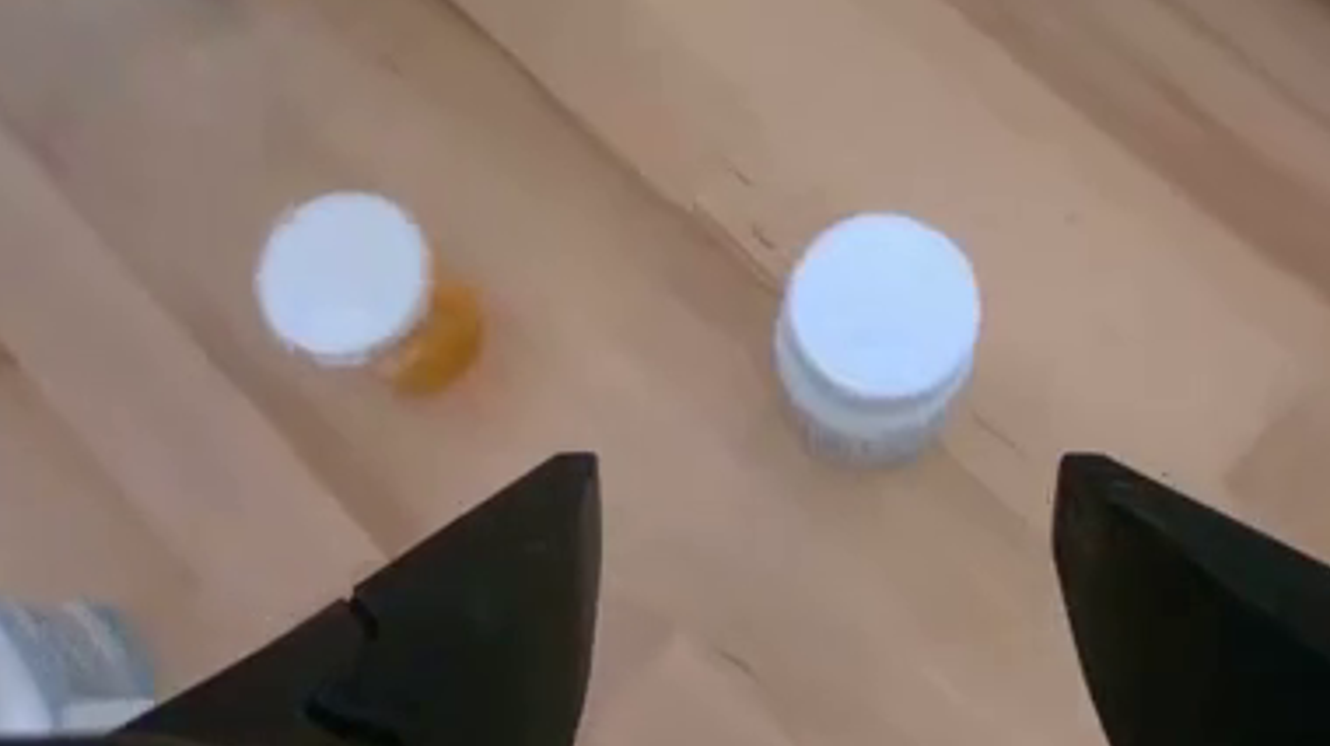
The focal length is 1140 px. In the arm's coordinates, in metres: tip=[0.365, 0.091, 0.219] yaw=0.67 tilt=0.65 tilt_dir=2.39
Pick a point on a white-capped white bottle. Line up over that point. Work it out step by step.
White-capped white bottle: at (873, 330)
Spot straight below the gripper: (854, 586)
Gap right in the image ≈ 0.006 m
Gap up in the image ≈ 0.051 m
Image right, in the arm's axes = (cos(yaw), sin(yaw)) = (cos(0.67), sin(0.67)) = (0.784, 0.621)
Image up, in the arm's axes = (-sin(yaw), cos(yaw)) = (-0.621, 0.784)
Move = gap right · image right + gap up · image up = 0.006 · (0.784, 0.621) + 0.051 · (-0.621, 0.784) = (-0.027, 0.044) m
Goal = tip + move = (0.365, 0.091) + (-0.027, 0.044) = (0.338, 0.135) m
Length of the move = √((-0.027)² + 0.044²) = 0.052 m
Already lined up (within 0.02 m)? 0.052 ≥ 0.02, so no
